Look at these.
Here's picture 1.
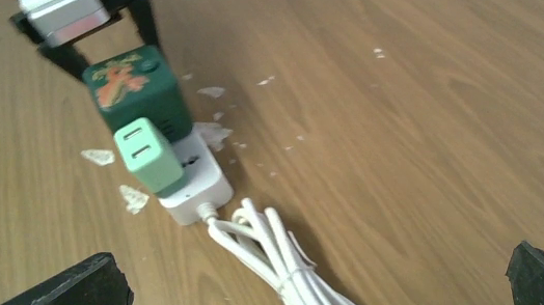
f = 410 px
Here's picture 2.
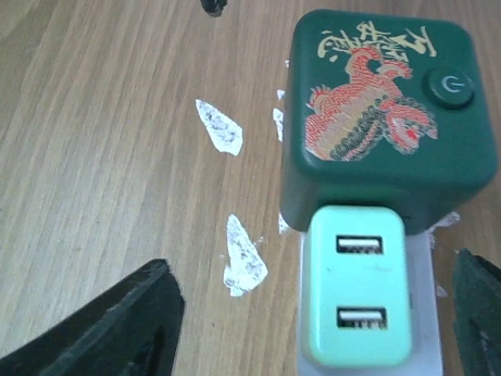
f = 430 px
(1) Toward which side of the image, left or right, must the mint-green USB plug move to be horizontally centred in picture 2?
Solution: left
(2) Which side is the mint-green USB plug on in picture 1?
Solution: left
